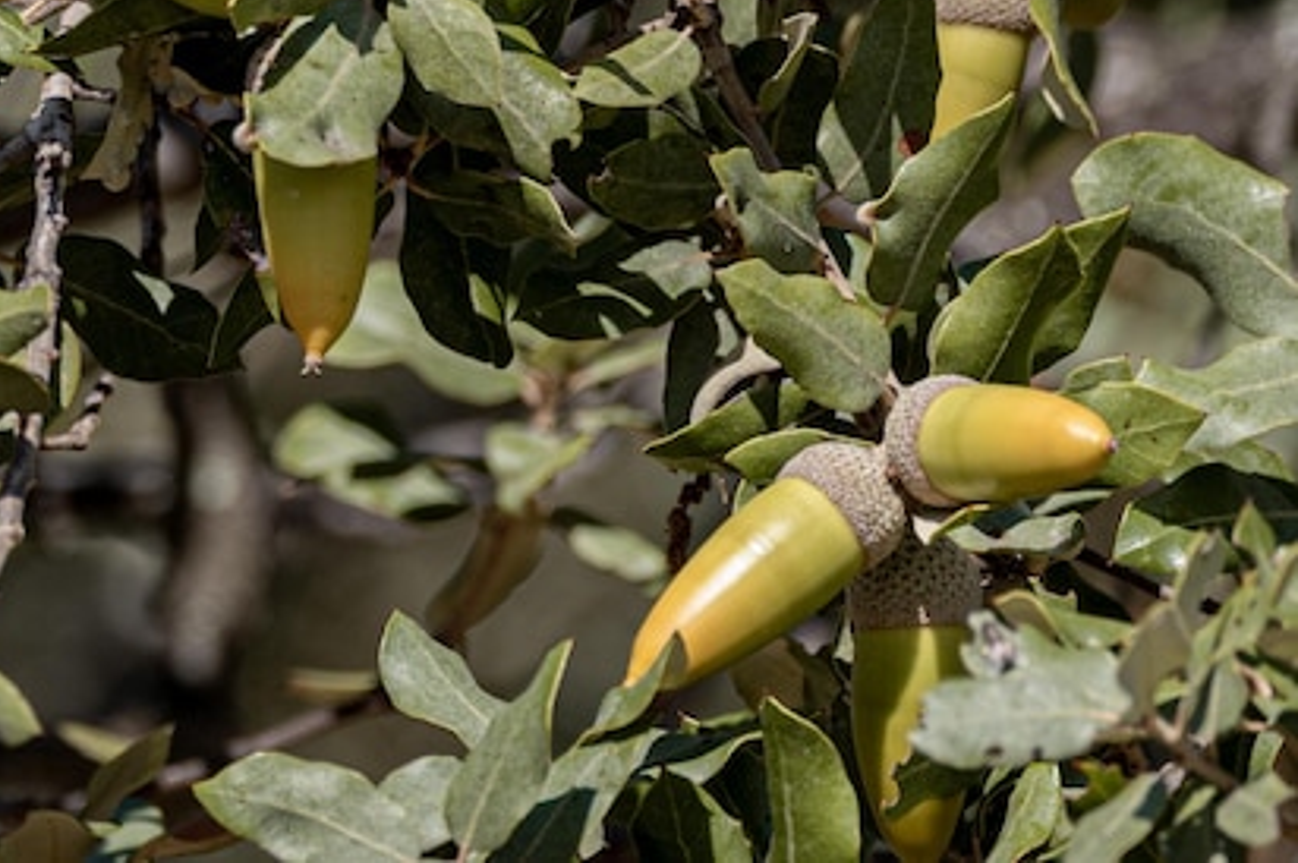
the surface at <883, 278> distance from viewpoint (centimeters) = 37
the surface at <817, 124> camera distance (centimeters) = 39
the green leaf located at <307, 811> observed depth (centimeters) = 36
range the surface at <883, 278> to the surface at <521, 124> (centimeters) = 4
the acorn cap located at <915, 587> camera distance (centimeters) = 35
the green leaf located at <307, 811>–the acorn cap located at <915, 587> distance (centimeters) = 5
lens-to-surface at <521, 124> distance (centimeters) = 35
